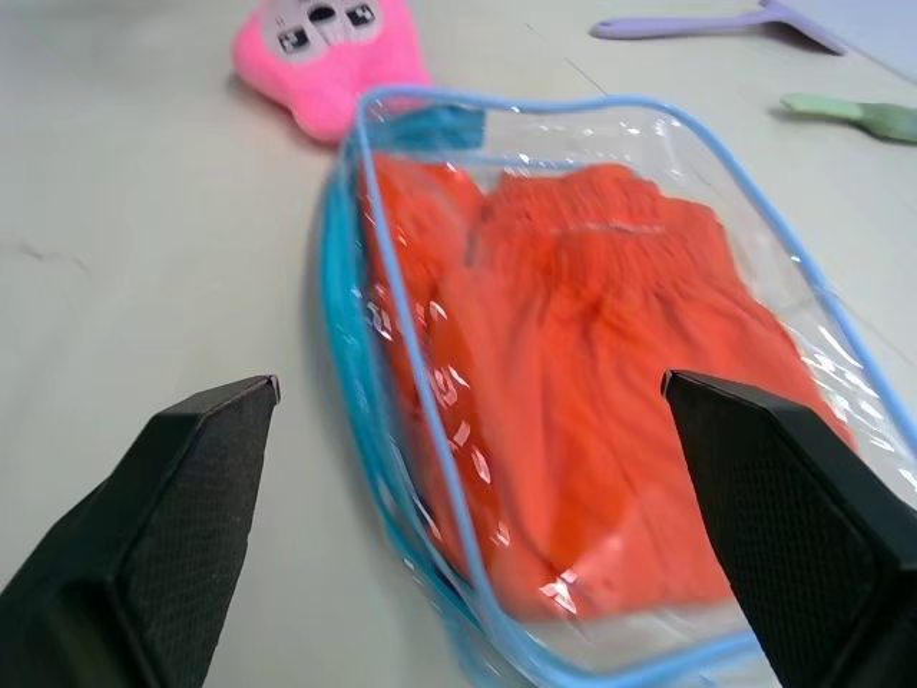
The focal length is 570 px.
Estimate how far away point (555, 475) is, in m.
0.18
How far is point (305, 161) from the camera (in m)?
0.29
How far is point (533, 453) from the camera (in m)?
0.18
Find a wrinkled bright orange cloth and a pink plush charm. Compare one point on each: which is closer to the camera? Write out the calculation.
Wrinkled bright orange cloth: at (562, 290), depth ≈ 22.9 cm
Pink plush charm: at (313, 53), depth ≈ 28.1 cm
Depths: 22.9 < 28.1
Closer: wrinkled bright orange cloth
